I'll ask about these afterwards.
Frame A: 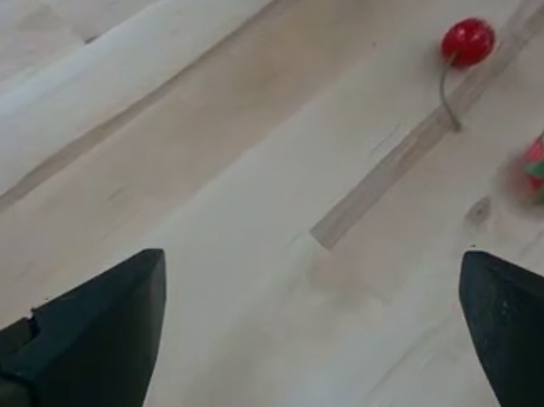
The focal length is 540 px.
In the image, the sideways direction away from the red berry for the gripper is left.
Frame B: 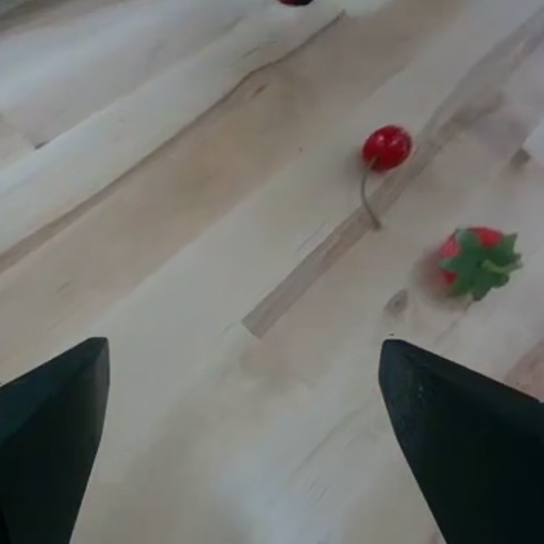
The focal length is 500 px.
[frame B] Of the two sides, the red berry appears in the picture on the right.
